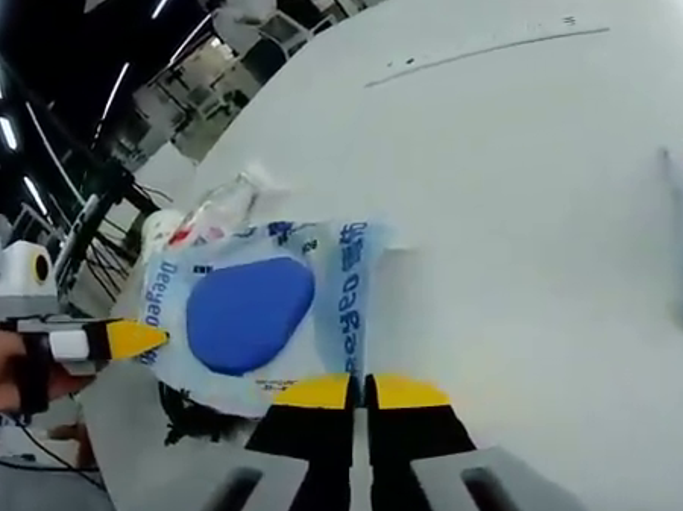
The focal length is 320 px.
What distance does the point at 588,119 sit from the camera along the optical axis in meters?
0.143

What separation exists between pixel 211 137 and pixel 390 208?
489.8cm

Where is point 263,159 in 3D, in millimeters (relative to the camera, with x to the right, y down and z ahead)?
(-105, -126, 403)

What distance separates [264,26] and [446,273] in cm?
314.3

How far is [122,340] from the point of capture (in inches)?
7.41

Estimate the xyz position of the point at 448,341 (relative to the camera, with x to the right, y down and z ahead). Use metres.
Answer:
(0.048, 0.040, 0.136)

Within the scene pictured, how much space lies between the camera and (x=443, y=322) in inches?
5.64

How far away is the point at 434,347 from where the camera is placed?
0.454 feet

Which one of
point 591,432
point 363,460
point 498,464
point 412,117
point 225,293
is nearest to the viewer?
point 498,464

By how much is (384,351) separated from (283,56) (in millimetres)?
3452

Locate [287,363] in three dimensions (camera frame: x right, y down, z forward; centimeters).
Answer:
(-2.9, 5.8, 16.3)

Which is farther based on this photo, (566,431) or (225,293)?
(225,293)

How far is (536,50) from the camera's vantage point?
20.7cm

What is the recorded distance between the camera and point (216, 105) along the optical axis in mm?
4012

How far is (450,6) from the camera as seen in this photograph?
39.3cm

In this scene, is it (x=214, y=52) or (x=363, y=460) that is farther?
(x=214, y=52)

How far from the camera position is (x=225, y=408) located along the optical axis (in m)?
0.158

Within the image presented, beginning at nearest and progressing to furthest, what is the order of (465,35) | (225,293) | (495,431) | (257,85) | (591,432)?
(591,432)
(495,431)
(225,293)
(465,35)
(257,85)

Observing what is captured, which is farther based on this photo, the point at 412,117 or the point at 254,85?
the point at 254,85

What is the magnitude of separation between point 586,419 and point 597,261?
69mm

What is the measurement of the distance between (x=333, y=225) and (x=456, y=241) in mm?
69

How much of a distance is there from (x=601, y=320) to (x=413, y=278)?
99mm

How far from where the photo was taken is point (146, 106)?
14.455ft
